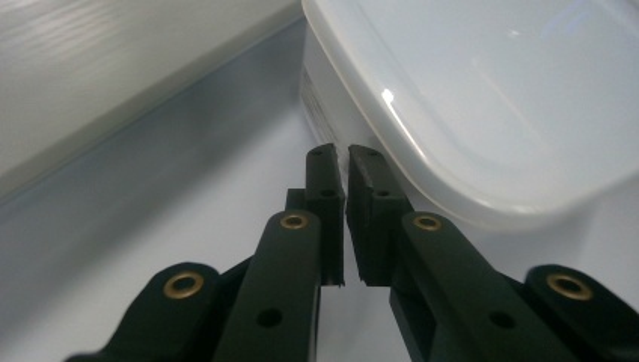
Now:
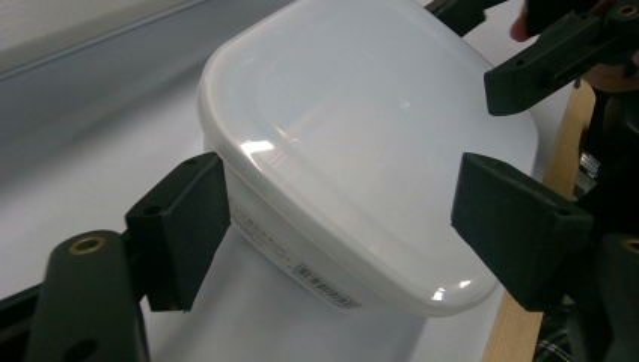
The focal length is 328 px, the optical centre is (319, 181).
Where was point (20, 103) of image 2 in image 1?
[129, 153]
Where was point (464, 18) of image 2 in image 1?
moved
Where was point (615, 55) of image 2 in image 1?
moved
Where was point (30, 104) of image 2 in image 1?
[137, 153]
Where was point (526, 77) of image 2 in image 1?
moved
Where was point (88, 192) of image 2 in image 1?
[191, 240]
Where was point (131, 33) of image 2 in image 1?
[220, 70]
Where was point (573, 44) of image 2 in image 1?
moved
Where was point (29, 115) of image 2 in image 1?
[136, 164]
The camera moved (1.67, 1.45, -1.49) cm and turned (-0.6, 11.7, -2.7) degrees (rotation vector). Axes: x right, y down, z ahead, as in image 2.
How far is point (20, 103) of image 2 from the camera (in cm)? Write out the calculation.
Same point in image 1: (129, 153)
Lens distortion: small
Corrected for the turn = (129, 153) rotated by (0.6, -11.7, 2.7) degrees = (28, 133)
Parallax in y = 133 - 103 = 30 px
Pixels from centre = 133 - 181 = -48 px
Depth = (focal length × move down - pixels from centre × move ahead) / parallax = (328 × 1.45 - (-48) × (-1.49)) / 30 = (475.6 - 71.52) / 30 = 404.08 / 30 = 13.5 cm
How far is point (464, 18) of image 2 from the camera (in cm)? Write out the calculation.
Same point in image 1: it moved, so can't triangulate
Estimated depth ≈ 17.3 cm
